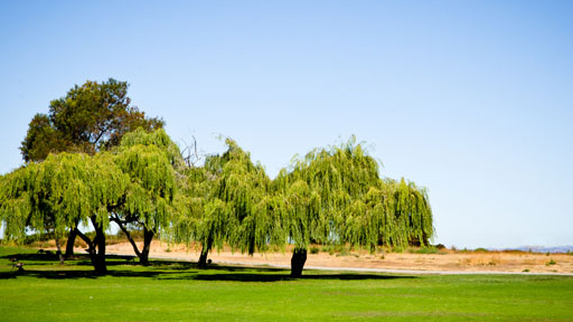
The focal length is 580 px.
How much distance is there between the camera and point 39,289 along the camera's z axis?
29246mm

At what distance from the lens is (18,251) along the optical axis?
72015 millimetres

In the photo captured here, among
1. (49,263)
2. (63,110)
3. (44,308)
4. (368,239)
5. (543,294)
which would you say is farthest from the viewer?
(63,110)

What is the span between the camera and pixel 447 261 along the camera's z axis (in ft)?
201

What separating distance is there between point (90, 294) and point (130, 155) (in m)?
14.0

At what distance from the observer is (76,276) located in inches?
1496

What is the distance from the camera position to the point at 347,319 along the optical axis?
18.4m

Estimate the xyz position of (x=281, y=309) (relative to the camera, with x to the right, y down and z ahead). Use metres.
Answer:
(-0.18, 5.44, 21.22)

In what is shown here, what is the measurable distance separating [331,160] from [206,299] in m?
14.1

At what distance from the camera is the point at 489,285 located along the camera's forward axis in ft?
103

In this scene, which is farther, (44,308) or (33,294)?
(33,294)

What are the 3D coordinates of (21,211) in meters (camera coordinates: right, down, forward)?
(-15.09, 2.91, 33.41)

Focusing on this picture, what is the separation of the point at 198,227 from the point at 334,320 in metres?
22.6

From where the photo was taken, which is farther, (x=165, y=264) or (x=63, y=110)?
(x=63, y=110)

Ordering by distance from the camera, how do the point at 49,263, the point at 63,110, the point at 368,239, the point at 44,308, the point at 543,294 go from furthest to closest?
the point at 63,110 > the point at 49,263 > the point at 368,239 > the point at 543,294 > the point at 44,308

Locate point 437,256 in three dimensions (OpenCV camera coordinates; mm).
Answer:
(17812, 11324, 67792)

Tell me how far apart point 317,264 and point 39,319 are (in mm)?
43102

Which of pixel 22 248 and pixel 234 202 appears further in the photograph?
pixel 22 248

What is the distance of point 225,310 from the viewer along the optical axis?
2093 cm

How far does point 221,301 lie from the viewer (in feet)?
78.9

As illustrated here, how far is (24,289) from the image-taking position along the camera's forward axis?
29222mm

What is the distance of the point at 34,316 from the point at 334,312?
9.94 metres

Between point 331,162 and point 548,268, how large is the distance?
79.1 feet
